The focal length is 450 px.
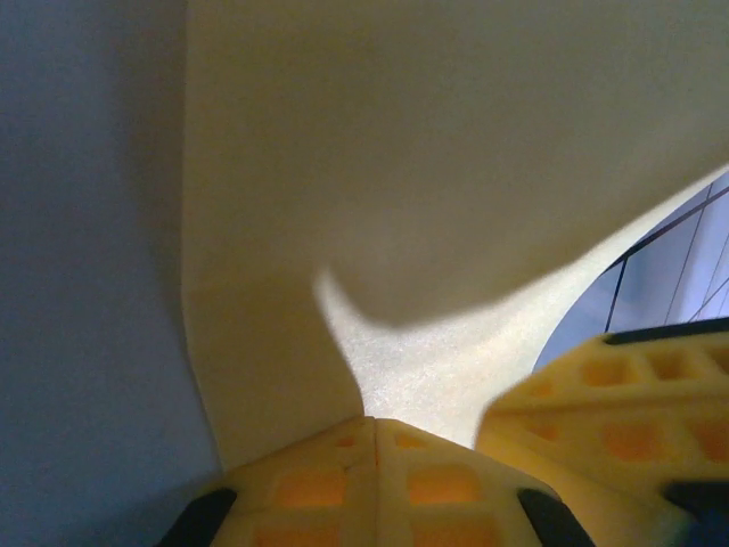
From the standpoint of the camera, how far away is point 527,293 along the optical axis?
11.7 centimetres

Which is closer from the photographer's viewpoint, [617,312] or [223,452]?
[223,452]

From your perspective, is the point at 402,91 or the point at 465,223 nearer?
the point at 402,91

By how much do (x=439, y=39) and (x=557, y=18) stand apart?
1.25 inches

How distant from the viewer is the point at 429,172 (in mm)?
76

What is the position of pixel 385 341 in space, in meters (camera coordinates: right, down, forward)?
(0.004, 0.012, 0.085)

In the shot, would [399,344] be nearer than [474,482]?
No

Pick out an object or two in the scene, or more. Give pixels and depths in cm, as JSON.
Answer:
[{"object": "curved paper", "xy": [433, 171], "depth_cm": 7.7}]

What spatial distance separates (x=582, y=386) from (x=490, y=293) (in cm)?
2.7

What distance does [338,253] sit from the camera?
0.069 meters

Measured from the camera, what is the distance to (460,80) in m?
0.073

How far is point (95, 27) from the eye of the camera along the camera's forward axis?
0.042 m

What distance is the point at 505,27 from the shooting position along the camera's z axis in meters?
0.075

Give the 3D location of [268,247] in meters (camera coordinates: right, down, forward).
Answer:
(-0.013, -0.004, 0.061)

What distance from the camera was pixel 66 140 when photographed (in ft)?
0.141

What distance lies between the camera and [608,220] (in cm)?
13.3

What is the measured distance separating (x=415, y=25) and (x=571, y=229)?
0.077m

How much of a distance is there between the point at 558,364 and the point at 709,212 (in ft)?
0.680
